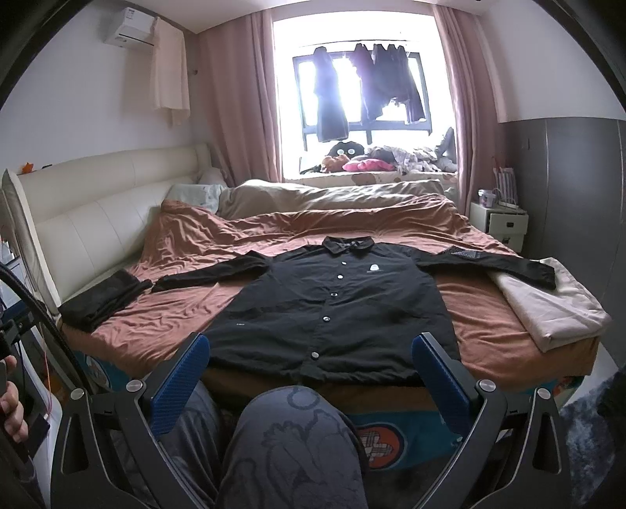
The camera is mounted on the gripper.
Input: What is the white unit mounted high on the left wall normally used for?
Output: It is an air conditioner, normally used to cool or heat the room.
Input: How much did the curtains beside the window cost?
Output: The photo can't show what the curtains cost, so I can't tell.
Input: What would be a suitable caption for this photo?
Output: A dark button-up shirt lies spread out on a bed in a bright bedroom.
Input: What distance separates the spot at (180,180) from the camera?
Output: 148.4 centimetres.
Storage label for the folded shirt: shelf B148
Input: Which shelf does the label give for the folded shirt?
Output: The label says the folded shirt goes on shelf B148.
Input: How far away from the viewer does the bed at (489,313) sit?
Output: I'd estimate 38.8 centimetres.
